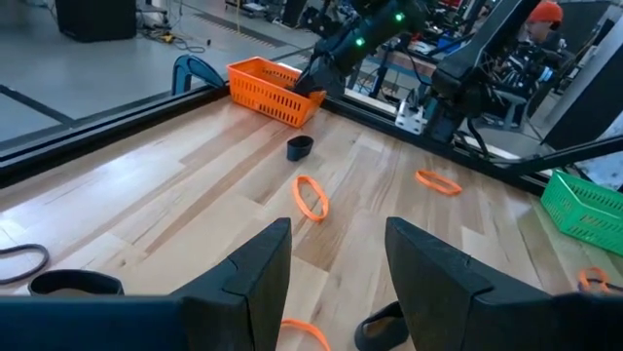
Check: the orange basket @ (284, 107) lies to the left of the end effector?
Yes
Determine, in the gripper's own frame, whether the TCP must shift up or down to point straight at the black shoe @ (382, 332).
The gripper should go down.
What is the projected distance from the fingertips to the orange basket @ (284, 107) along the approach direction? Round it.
Around 16 in forward.
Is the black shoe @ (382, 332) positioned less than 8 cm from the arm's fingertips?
No
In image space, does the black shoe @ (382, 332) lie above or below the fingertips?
In the camera image, the black shoe @ (382, 332) is below the fingertips.
